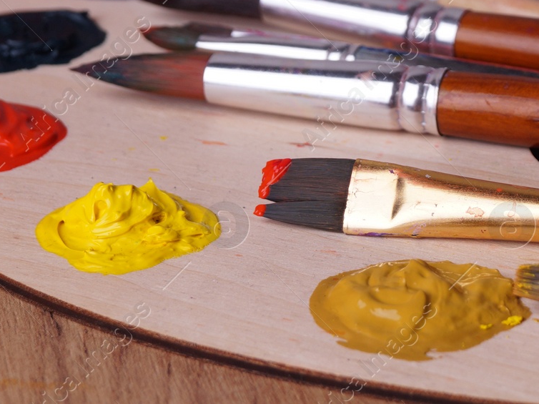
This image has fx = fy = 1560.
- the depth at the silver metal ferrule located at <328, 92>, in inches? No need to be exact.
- Roughly 11 inches from the viewpoint.
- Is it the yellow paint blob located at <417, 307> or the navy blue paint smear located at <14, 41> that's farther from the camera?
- The navy blue paint smear, by depth.
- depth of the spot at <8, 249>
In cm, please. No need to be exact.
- Roughly 25 centimeters from the viewpoint.
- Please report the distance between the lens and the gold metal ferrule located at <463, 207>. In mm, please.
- Estimated at 245 millimeters.
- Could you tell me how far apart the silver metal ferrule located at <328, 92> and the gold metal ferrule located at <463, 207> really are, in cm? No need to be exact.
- Straight line: 4 centimeters.
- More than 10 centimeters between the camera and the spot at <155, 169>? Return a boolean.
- True
